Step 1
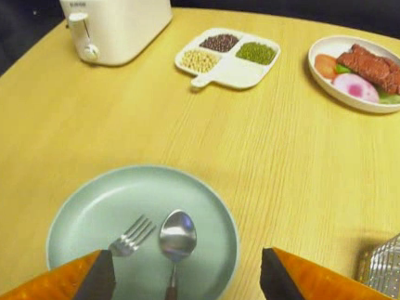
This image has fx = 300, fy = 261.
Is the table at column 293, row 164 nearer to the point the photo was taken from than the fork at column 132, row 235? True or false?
False.
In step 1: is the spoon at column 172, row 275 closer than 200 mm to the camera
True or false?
False.
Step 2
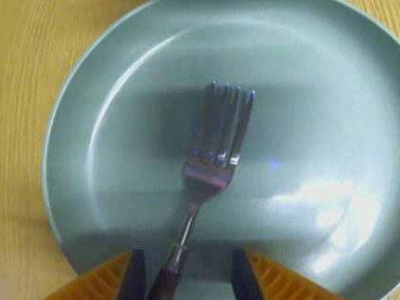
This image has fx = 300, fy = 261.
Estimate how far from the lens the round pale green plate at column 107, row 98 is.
About 155 mm.
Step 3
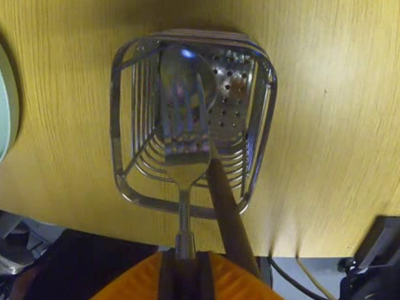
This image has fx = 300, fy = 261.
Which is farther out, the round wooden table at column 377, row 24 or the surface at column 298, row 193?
The surface at column 298, row 193.
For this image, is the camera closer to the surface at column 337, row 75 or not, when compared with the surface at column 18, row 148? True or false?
True.
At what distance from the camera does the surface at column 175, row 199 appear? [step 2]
About 154 mm.
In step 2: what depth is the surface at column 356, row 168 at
About 144 mm.
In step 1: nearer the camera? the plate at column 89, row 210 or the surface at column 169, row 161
The plate at column 89, row 210.
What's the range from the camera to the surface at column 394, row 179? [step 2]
About 139 mm.
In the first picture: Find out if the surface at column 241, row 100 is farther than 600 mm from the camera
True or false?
False.
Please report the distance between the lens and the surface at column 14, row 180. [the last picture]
About 320 mm.
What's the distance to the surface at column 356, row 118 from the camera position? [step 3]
About 222 mm.
